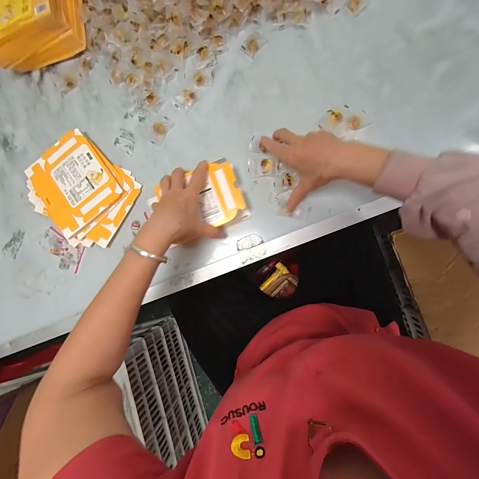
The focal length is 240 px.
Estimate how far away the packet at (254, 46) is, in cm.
43.3
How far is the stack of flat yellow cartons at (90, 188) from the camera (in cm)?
46.5
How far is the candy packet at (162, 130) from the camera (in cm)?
45.4
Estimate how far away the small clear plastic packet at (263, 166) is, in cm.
41.8
